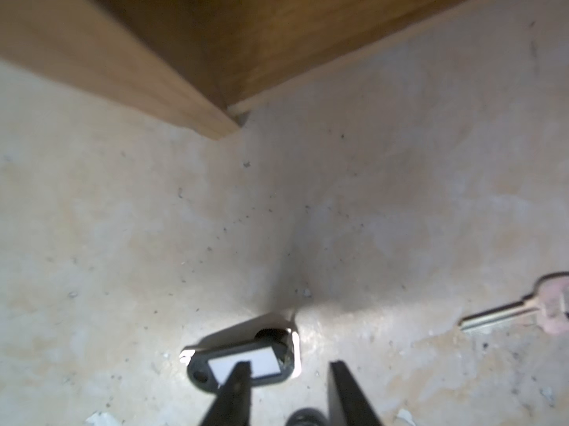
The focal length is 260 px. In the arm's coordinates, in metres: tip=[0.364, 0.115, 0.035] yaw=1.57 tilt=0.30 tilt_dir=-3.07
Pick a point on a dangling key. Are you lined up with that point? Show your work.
Dangling key: pixel (553, 303)
Spot straight below the gripper: (281, 343)
Error right in the image: about 0.118 m
Error up in the image: about 0.018 m
Image right, in the arm's axes = (cos(yaw), sin(yaw)) = (cos(1.57), sin(1.57)) = (0.001, 1.000)
Image up, in the arm's axes = (-sin(yaw), cos(yaw)) = (-1.000, 0.001)
Move = error right * image right + error up * image up = 0.118 * (0.001, 1.000) + 0.018 * (-1.000, 0.001) = (-0.018, 0.118) m
Goal = tip + move = (0.364, 0.115) + (-0.018, 0.118) = (0.346, 0.233) m
Length of the move = sqrt((-0.018)^2 + 0.118^2) = 0.119 m
Lined up (within 0.02 m)? 0.119 >= 0.02, so no
